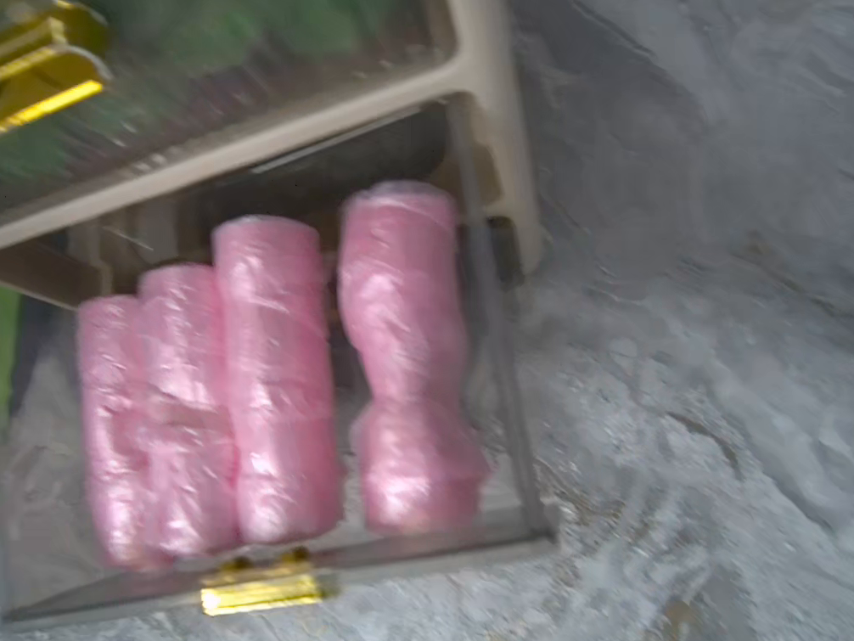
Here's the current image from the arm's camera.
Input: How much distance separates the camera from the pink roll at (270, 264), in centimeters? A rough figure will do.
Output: That's 19 centimeters.
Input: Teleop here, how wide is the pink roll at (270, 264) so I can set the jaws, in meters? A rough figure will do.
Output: My estimate is 0.04 meters.
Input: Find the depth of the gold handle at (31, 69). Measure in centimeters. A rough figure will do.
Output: About 12 centimeters from the camera.
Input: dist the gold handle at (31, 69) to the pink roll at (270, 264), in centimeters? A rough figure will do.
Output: They're about 9 centimeters apart.
